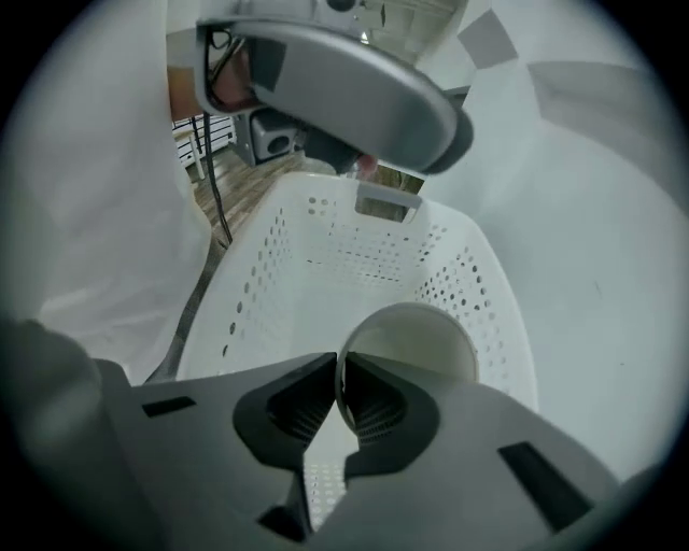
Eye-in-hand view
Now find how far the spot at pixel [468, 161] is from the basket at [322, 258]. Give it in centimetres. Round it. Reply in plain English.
Roughly 77cm in a straight line.

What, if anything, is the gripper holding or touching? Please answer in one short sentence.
The gripper is holding a white, round, cup-like object by its rim.

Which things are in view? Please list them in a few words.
White perforated basket, white cup-like object, gripper jaws, grey device, wooden floor

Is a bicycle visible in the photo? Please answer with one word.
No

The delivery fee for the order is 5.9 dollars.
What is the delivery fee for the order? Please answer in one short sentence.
The delivery fee is 5.9 dollars.

